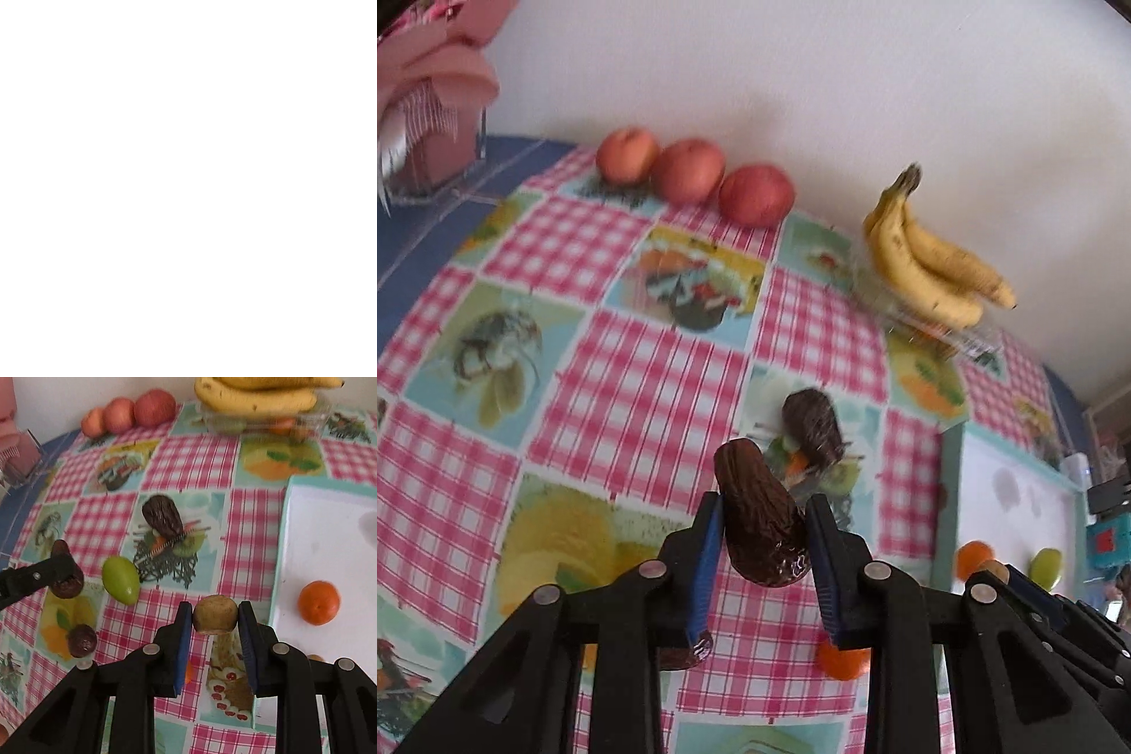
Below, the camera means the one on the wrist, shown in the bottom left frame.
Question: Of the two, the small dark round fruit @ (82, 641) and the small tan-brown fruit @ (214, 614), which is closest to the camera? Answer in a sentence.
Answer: When the small dark round fruit @ (82, 641) and the small tan-brown fruit @ (214, 614) are compared by distance to the camera, the closer is the small tan-brown fruit.

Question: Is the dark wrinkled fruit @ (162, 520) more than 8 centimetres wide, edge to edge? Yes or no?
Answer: No.

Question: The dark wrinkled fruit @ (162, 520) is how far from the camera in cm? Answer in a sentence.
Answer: The dark wrinkled fruit @ (162, 520) appears at a camera distance of 22.1 centimetres.

